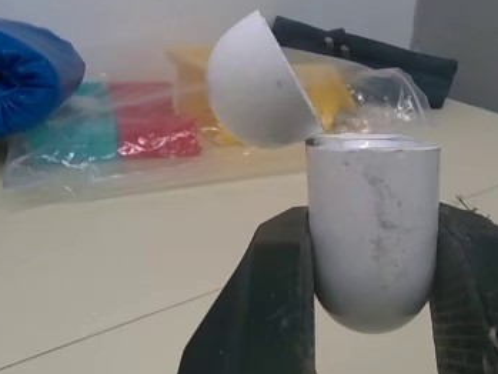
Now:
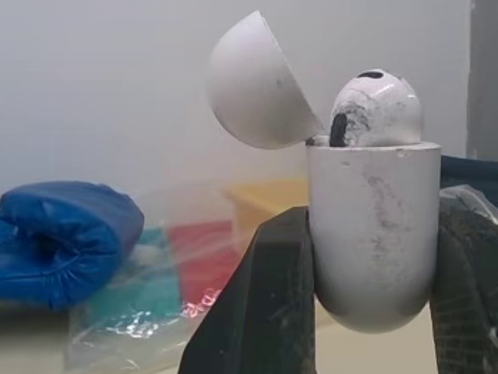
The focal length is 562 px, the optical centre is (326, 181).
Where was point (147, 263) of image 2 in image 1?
[86, 107]
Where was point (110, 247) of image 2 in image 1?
[50, 82]
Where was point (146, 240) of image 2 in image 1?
[86, 90]
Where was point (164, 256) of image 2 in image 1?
[103, 103]
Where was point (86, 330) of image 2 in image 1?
[24, 156]
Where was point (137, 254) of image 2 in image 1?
[76, 101]
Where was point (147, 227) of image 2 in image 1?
[88, 78]
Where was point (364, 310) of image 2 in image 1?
on the gripper
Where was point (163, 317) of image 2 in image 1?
[99, 151]
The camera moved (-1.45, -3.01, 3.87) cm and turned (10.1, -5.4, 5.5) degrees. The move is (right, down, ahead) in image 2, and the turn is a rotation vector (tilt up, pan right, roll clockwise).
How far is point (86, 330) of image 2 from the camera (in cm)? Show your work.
Same point in image 1: (24, 156)
Lens distortion: small
With the camera's turn undone = (24, 156) rotated by (-10.1, 5.4, -5.5) degrees = (90, 280)
Parallax in y = 280 - 330 = -50 px
Pixels from centre = 280 - 181 = 99 px
Depth = (focal length * move down - pixels from centre * move ahead) / parallax = (562 * (-3.01) - 99 * 3.87) / (-50) = (-1691.62 - 383.13) / (-50) = -2074.75 / (-50) = 41.5 cm
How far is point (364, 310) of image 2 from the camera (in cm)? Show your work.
Same point in image 1: it moves with the camera, so can't triangulate
Depth: about 8.4 cm
